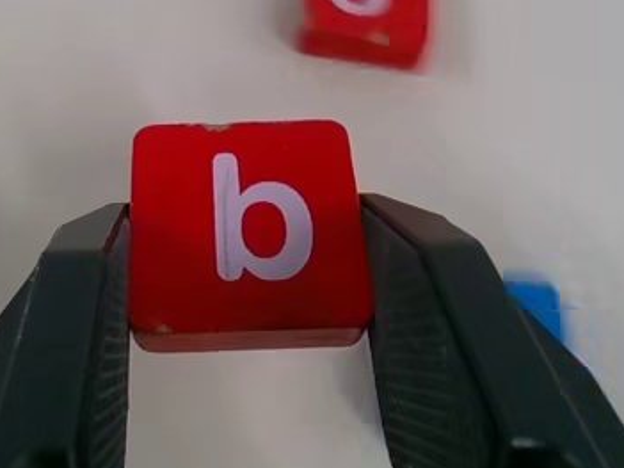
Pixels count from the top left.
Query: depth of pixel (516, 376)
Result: 0.066 m
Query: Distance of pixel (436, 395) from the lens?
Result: 0.072 m
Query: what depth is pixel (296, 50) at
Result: 0.179 m
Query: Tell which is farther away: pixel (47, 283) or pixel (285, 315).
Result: pixel (285, 315)
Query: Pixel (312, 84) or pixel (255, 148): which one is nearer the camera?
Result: pixel (255, 148)
